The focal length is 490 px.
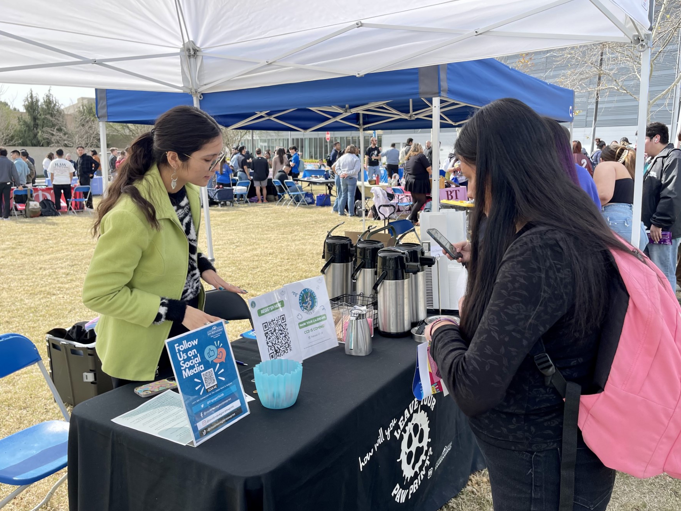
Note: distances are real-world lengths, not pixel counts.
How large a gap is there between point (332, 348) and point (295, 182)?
12.9 m

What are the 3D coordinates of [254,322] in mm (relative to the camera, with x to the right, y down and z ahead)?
(-269, 209, 1531)

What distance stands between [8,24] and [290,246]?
16.8 ft

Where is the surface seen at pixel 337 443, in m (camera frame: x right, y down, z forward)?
(-0.01, 0.51, 1.32)

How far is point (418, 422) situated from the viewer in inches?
70.6

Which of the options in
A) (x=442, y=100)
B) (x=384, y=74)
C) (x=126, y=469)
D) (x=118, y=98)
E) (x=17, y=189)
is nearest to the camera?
(x=126, y=469)

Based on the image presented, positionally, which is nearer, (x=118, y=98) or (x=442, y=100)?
(x=118, y=98)

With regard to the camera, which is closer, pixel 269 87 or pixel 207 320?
pixel 207 320

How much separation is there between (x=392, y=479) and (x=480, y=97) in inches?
128

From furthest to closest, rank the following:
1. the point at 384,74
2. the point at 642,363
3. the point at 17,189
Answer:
the point at 17,189, the point at 384,74, the point at 642,363

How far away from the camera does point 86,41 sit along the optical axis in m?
3.34

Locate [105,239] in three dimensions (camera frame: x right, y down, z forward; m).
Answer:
(-0.71, -0.05, 1.48)

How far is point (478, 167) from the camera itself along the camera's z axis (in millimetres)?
1009

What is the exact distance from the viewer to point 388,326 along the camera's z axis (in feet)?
6.34

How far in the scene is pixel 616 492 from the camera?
2.30m

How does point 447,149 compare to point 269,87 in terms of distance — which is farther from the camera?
point 447,149

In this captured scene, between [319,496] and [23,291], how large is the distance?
5503mm

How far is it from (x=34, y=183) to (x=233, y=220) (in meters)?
6.72

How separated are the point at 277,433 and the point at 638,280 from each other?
0.90m

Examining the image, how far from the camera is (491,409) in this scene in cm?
102

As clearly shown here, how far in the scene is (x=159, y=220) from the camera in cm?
160

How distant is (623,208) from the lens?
4.03 m

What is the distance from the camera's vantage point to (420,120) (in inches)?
304
